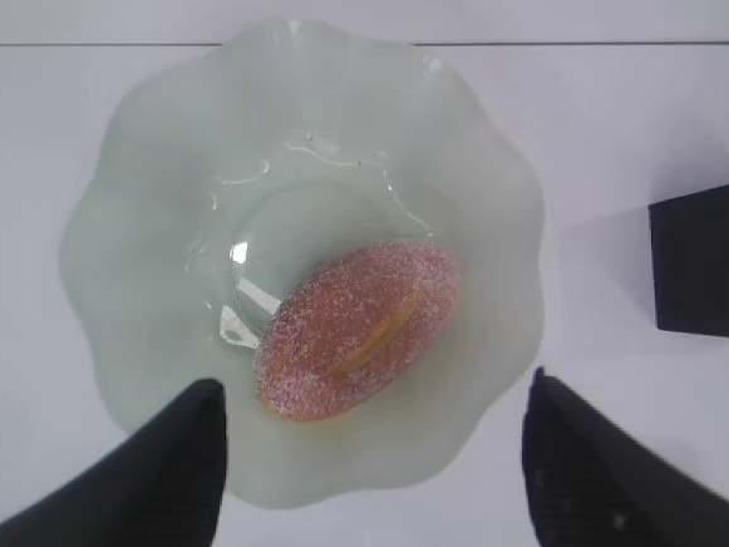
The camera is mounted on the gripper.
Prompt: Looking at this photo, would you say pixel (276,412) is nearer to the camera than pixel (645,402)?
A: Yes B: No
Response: A

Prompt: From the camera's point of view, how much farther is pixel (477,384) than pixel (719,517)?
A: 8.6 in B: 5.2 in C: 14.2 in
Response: A

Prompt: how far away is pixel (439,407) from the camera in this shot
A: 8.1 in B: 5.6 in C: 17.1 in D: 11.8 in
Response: D

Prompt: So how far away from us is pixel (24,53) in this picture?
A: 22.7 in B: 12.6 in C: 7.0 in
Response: B

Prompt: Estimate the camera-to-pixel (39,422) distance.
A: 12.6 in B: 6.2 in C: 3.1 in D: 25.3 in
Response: A

